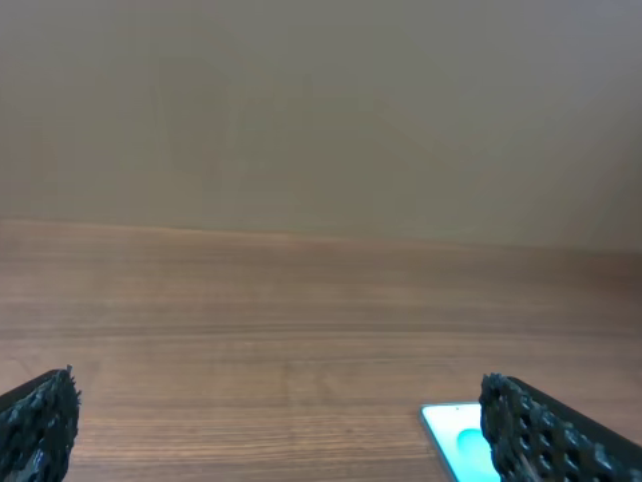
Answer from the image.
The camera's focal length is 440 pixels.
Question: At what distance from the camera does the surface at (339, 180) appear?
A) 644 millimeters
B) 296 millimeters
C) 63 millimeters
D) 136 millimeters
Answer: A) 644 millimeters

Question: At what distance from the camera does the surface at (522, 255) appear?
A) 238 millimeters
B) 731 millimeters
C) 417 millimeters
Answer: B) 731 millimeters

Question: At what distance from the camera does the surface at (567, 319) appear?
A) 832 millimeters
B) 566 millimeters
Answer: B) 566 millimeters

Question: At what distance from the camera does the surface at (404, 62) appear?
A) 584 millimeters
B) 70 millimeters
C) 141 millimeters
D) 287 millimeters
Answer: A) 584 millimeters

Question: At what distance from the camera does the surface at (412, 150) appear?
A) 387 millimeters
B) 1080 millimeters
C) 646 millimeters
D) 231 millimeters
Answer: C) 646 millimeters

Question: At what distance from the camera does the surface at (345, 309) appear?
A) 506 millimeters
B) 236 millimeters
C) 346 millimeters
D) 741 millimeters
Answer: A) 506 millimeters

